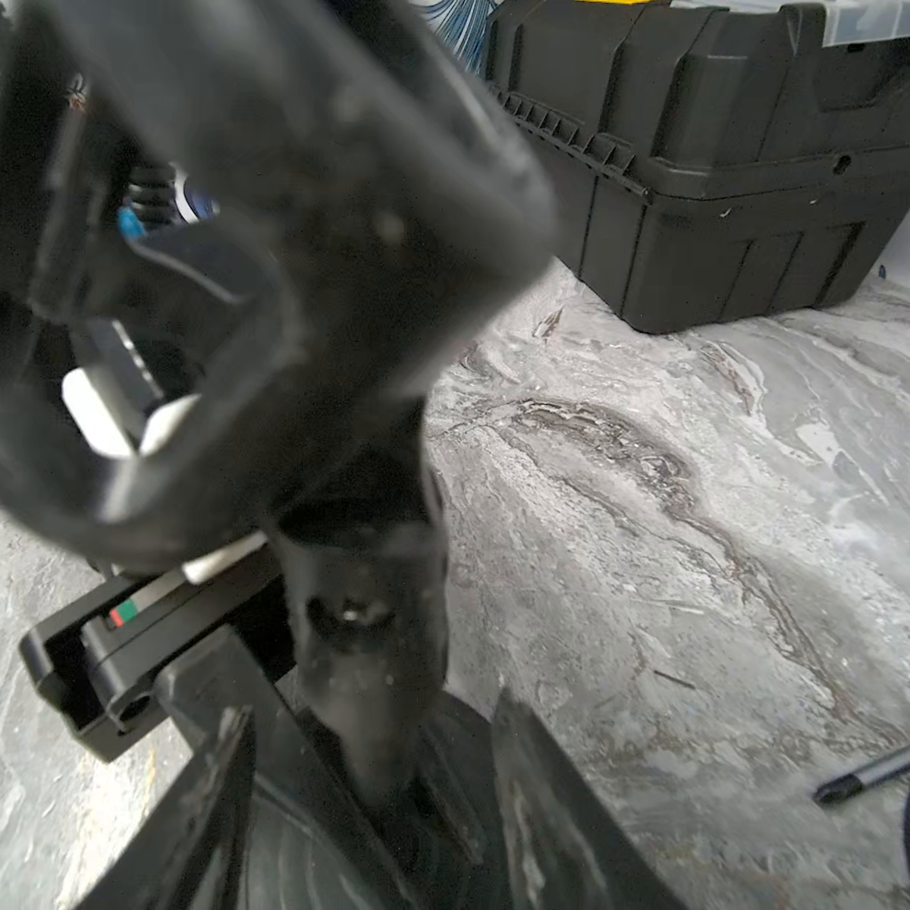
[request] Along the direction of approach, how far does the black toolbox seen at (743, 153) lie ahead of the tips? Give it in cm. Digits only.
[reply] 29.3
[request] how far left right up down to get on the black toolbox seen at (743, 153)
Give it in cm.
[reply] right: 22.1; up: 9.8
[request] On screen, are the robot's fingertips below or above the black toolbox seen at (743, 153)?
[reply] below
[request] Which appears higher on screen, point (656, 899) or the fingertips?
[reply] the fingertips
